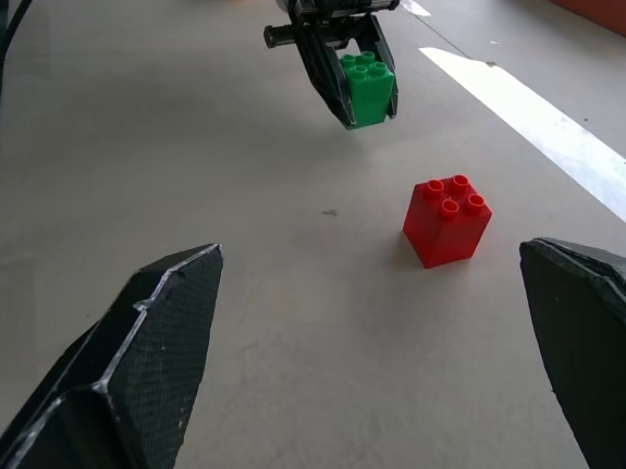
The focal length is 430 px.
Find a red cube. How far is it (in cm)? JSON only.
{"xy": [447, 218], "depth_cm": 21.0}
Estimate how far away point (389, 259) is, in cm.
23.4
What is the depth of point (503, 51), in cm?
41.7
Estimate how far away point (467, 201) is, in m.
0.21
